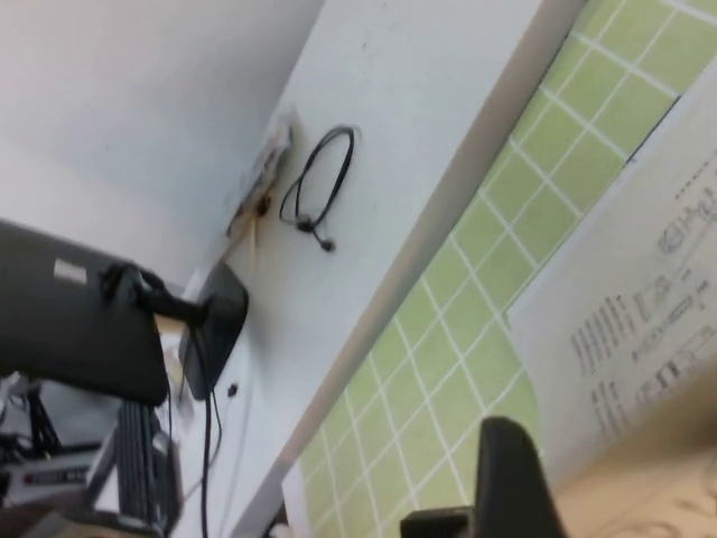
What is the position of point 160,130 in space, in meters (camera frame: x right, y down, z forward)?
(-0.332, -0.260, 1.158)

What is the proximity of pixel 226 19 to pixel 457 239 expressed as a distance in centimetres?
75.4

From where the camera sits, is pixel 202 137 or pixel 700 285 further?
pixel 202 137

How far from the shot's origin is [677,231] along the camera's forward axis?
12.51 inches

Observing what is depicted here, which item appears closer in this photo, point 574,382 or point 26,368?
point 574,382

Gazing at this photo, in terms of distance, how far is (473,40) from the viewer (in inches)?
24.16

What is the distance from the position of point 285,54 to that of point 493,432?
112.8 centimetres

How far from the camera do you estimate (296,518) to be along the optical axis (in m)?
0.584

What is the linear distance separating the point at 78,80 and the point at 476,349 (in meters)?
0.899

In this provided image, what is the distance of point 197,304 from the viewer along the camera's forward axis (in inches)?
41.26

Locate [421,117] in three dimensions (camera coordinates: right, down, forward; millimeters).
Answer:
(63, -160, 653)

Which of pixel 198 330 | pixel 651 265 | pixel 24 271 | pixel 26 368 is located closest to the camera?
pixel 651 265

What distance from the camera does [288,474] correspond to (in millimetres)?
627

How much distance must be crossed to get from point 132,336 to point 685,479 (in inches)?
28.27

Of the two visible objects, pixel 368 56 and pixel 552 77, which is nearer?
pixel 552 77

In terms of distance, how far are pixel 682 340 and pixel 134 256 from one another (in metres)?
1.129

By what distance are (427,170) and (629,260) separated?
0.937 feet

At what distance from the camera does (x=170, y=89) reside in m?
1.128

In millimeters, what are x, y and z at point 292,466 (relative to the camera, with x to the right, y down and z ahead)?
(-58, 167, 622)

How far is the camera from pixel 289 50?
1149 mm

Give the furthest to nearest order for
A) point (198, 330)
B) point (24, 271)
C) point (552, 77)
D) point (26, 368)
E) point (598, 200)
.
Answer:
point (198, 330) > point (24, 271) > point (26, 368) > point (552, 77) > point (598, 200)

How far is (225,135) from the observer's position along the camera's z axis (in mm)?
1189

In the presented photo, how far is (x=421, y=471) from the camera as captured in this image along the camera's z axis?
452mm
